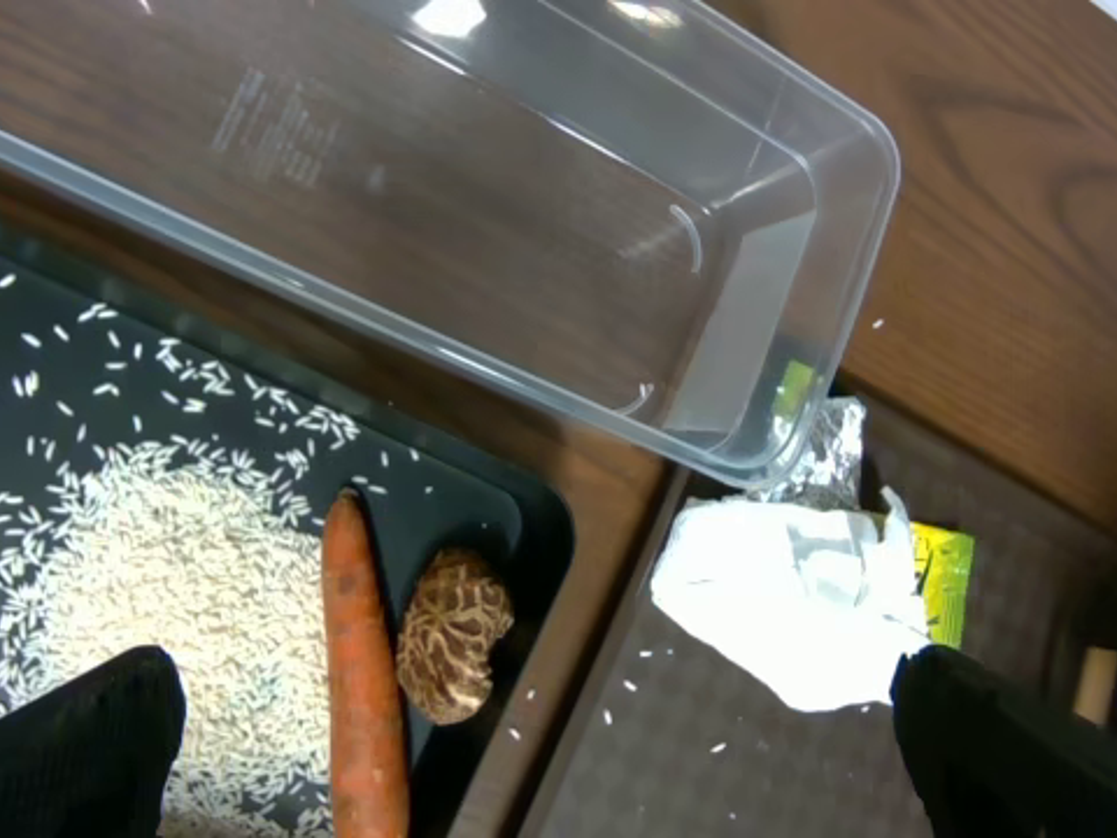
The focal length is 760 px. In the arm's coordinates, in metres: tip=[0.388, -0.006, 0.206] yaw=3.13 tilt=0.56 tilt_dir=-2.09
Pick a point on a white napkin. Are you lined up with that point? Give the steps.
White napkin: pixel (783, 580)
Spot straight below the gripper: (383, 520)
Error right in the image ≈ 0.157 m
Error up in the image ≈ -0.024 m
Image right, in the arm's axes = (cos(yaw), sin(yaw)) = (cos(3.13), sin(3.13)) = (-1.000, 0.012)
Image up, in the arm's axes = (-sin(yaw), cos(yaw)) = (-0.012, -1.000)
Move = error right * image right + error up * image up = 0.157 * (-1.000, 0.012) + (-0.024) * (-0.012, -1.000) = (-0.157, 0.026) m
Target = tip + move = (0.388, -0.006) + (-0.157, 0.026) = (0.231, 0.020) m
Length of the move = sqrt((-0.157)^2 + 0.026^2) = 0.159 m
Lined up (within 0.02 m)? 0.159 >= 0.02, so no
